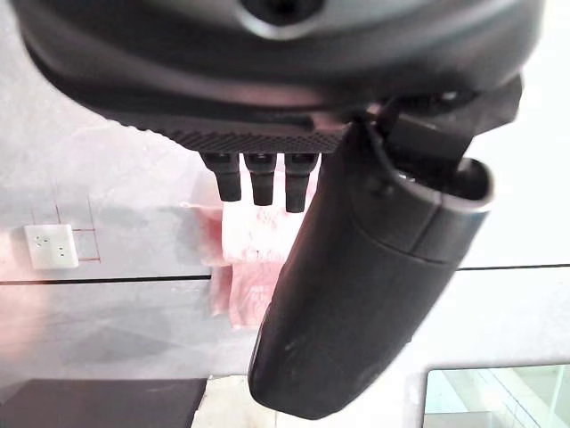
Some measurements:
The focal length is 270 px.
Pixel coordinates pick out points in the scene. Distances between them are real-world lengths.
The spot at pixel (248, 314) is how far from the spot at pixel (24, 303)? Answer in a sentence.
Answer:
The spot at pixel (24, 303) and the spot at pixel (248, 314) are 20.0 in apart.
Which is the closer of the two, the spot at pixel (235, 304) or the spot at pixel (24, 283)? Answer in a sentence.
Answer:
Of the spot at pixel (24, 283) and the spot at pixel (235, 304), the one nearer the lens is the spot at pixel (235, 304).
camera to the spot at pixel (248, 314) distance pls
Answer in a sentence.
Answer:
The spot at pixel (248, 314) has a depth from the camera of 18.6 in.
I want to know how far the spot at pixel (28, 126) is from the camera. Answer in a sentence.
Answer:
The distance from the camera to the spot at pixel (28, 126) is 19.6 in.
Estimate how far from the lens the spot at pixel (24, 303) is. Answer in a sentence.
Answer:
The estimated depth of the spot at pixel (24, 303) from the camera is 22.7 in.
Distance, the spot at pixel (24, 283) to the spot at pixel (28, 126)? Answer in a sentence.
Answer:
A straight line from the spot at pixel (24, 283) to the spot at pixel (28, 126) would be 12.8 in long.
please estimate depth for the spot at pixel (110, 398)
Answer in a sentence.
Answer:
Along the camera's viewing axis, the spot at pixel (110, 398) is 21.8 in out.
